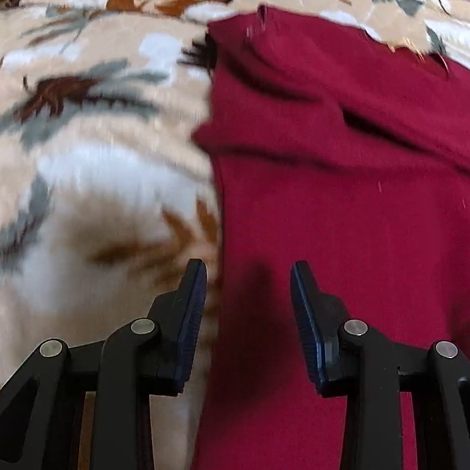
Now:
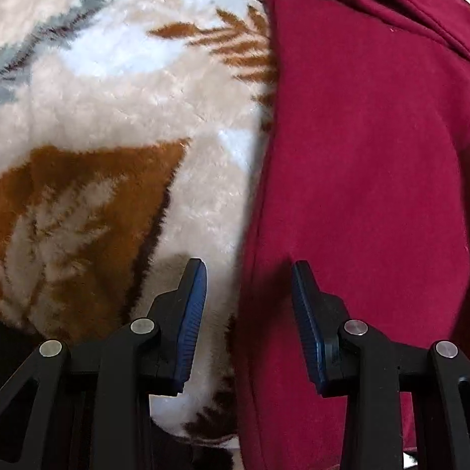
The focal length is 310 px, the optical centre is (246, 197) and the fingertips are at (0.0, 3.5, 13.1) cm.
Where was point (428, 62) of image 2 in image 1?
[425, 214]
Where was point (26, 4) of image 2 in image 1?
out of view
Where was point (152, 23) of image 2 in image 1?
[90, 246]
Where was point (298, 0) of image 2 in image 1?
[254, 184]
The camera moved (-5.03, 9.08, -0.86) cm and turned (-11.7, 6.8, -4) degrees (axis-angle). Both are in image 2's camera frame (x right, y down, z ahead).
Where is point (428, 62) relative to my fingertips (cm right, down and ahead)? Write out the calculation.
Same point in image 1: (425, 214)
Lens distortion: too large to triangulate
Depth by eye ≈ 19.9 cm
Right of the camera ≈ 14.5 cm
Down from the camera ≈ -10.8 cm
From the fingertips = (right, down, depth) - fingertips = (14.5, -10.8, 19.9) - (0.0, 3.5, 13.1) = (14.5, -14.3, 6.8) cm
Between the fingers? no
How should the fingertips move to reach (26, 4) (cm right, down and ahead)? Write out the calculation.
Same point in image 1: out of view, so can't triangulate
Depth by eye ≈ 14.2 cm
Right of the camera ≈ -15.2 cm
Down from the camera ≈ -13.3 cm
From the fingertips = (right, down, depth) - fingertips = (-15.2, -13.3, 14.2) - (0.0, 3.5, 13.1) = (-15.2, -16.8, 1.1) cm
Between the fingers? no
